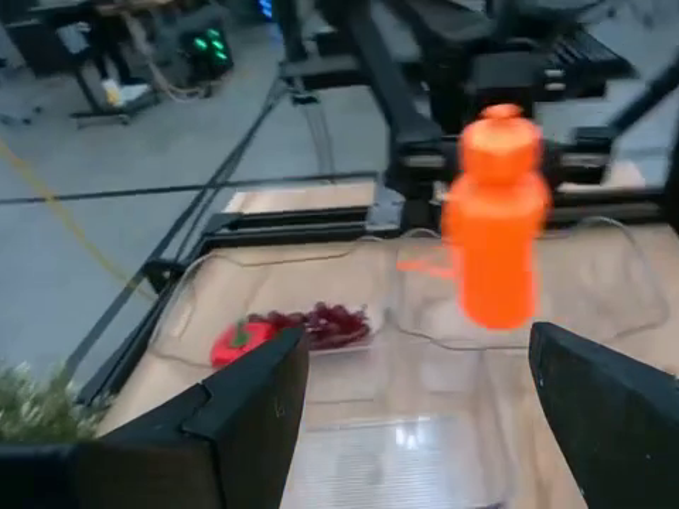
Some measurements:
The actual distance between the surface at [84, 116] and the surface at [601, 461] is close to 5.30m.
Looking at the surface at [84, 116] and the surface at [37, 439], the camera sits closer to the surface at [37, 439].
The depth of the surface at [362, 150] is 2.90m.
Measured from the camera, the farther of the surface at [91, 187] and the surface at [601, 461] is the surface at [91, 187].
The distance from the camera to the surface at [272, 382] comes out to 0.08m.
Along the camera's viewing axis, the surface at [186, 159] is 3.44m out.
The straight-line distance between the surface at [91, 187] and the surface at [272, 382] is 3.75m.
